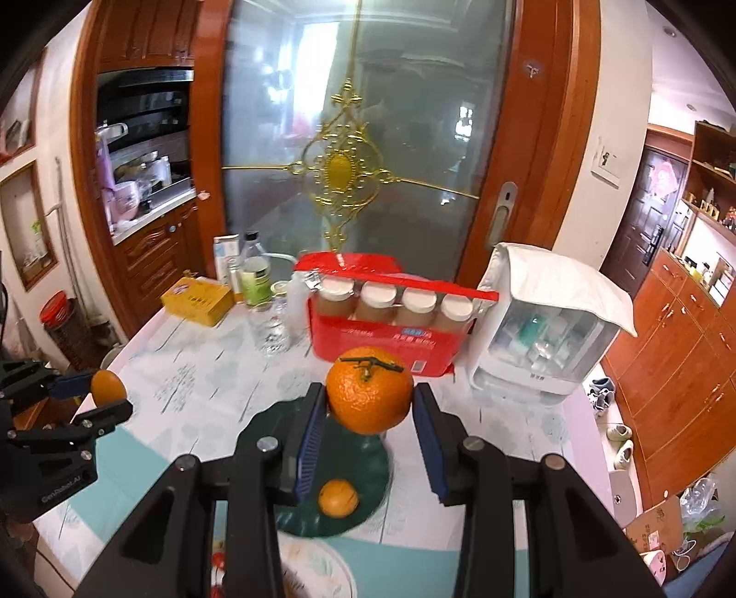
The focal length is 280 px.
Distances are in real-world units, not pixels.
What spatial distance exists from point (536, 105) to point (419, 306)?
0.463 metres

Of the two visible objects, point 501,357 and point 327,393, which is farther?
point 501,357

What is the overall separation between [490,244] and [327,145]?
0.410 metres

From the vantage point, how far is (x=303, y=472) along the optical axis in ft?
0.240

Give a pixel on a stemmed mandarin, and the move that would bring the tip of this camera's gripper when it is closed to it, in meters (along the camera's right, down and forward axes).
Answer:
(369, 391), offset (-0.001, -0.007, -0.022)

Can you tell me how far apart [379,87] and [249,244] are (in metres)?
0.430

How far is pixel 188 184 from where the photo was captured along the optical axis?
1.368 metres

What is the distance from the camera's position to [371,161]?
51.2 cm

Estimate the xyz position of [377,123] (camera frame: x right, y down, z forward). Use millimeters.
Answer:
(17, -380, 460)

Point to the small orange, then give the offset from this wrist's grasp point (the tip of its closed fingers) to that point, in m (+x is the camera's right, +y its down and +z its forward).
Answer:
(338, 498), offset (-0.041, 0.206, 0.188)

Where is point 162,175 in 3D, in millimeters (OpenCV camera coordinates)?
(-1222, -833, 1169)

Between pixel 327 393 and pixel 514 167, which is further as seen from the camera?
pixel 514 167

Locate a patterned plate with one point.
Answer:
(317,566)

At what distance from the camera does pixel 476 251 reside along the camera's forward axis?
1.900 ft

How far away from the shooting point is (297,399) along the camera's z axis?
46.0 cm

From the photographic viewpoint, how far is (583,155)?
0.363m

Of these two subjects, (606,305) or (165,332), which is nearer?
(606,305)

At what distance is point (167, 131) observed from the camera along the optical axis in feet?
4.404

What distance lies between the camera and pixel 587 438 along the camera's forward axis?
449 mm

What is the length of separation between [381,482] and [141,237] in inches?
61.07
